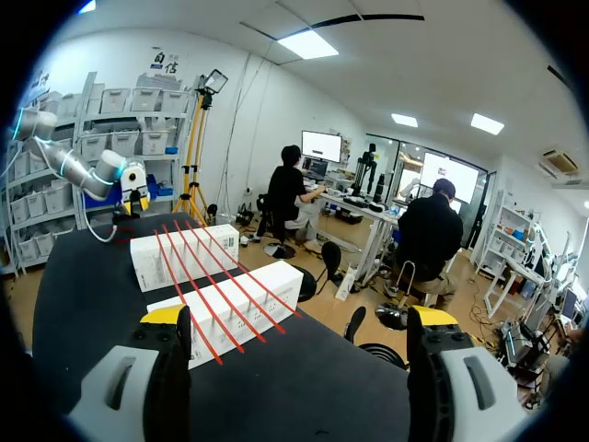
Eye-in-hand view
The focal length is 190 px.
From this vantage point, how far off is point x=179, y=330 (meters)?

About 0.065 meters.

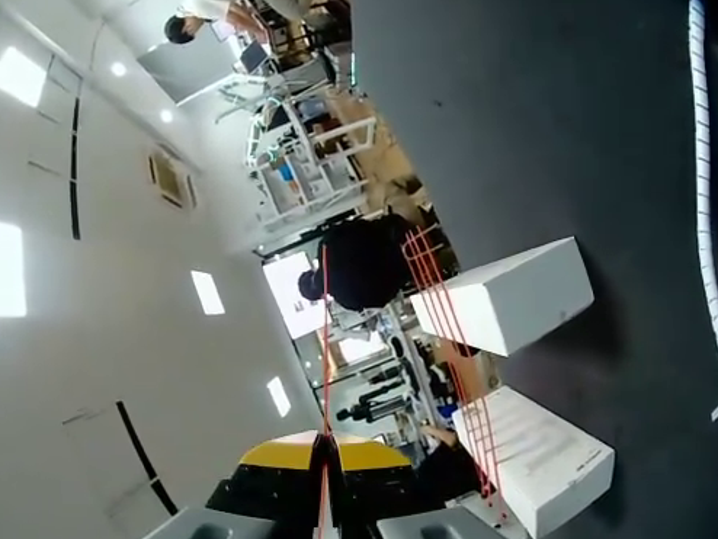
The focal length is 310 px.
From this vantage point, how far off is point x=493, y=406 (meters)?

About 0.416 meters.

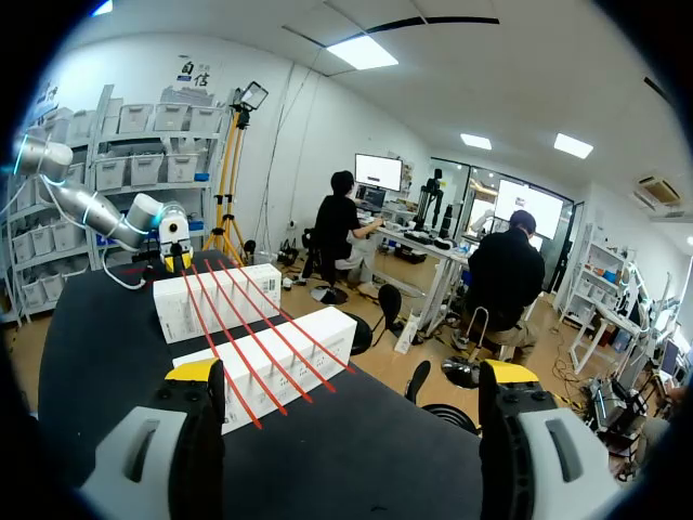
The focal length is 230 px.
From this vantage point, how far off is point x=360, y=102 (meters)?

About 3.051 meters.

